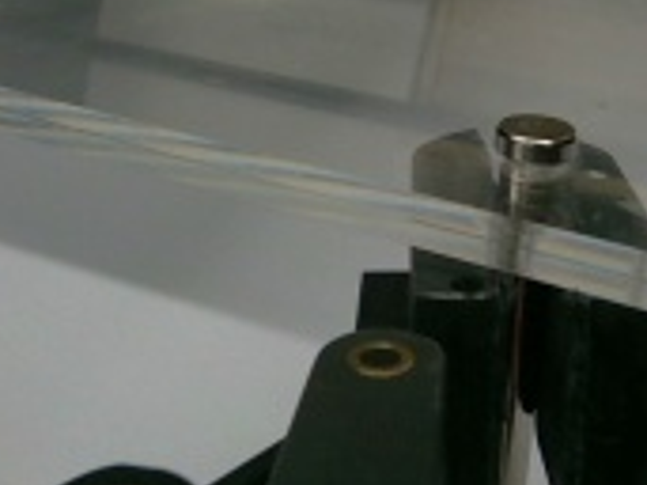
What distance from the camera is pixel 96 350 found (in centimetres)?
19.5

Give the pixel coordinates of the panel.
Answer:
(387, 20)

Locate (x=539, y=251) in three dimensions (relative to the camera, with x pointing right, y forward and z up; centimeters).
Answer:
(2.1, 7.9, -0.1)

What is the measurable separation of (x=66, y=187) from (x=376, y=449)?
189mm

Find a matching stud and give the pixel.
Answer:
(535, 138)

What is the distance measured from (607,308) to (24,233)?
18.1 centimetres

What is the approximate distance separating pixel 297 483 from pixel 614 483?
0.036 meters

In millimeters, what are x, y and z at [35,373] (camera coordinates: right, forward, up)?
(-63, 195, -28)

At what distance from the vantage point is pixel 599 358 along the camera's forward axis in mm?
76

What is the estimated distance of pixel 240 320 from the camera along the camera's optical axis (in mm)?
192

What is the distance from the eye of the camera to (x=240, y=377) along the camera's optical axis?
18.3cm

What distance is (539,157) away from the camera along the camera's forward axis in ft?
0.284

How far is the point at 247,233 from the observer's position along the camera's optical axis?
20.9 cm

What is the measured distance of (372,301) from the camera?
0.294ft

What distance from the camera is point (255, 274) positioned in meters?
0.200
